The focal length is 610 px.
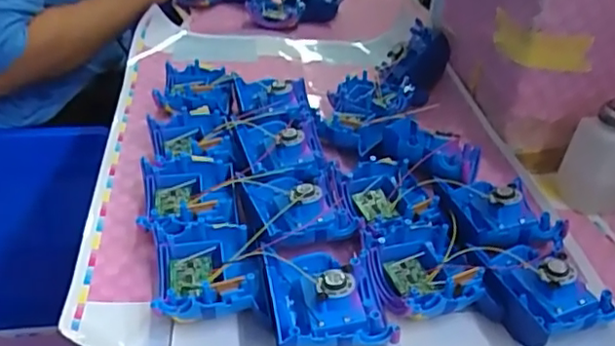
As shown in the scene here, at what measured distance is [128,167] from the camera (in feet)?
1.887

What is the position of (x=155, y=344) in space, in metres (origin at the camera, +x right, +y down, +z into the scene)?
(-0.103, 0.116, 0.406)

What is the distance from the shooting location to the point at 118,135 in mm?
616

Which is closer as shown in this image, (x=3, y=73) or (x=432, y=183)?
(x=432, y=183)

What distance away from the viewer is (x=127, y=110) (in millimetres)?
653

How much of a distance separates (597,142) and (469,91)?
0.162m

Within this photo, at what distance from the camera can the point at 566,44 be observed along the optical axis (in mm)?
561

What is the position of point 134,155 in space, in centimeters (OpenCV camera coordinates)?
(-16.9, -1.7, 58.9)

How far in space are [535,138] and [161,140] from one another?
370 millimetres

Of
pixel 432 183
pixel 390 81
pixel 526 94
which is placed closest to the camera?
pixel 432 183

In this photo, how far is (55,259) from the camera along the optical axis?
0.901 metres

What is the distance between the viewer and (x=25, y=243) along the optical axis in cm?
88.0

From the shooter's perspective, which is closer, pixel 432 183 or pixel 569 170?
pixel 432 183

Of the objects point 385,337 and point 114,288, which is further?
point 114,288

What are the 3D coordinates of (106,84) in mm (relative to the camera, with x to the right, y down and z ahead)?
(-311, -137, 933)

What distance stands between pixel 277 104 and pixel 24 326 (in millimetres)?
600

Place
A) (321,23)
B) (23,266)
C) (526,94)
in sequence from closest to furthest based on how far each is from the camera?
(526,94) < (23,266) < (321,23)

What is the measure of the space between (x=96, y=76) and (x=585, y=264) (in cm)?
72.3

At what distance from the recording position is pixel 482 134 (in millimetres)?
625

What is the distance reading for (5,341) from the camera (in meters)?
0.932

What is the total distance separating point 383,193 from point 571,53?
21.9 cm

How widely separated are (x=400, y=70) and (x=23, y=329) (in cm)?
69.7

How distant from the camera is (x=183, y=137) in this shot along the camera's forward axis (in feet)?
1.892
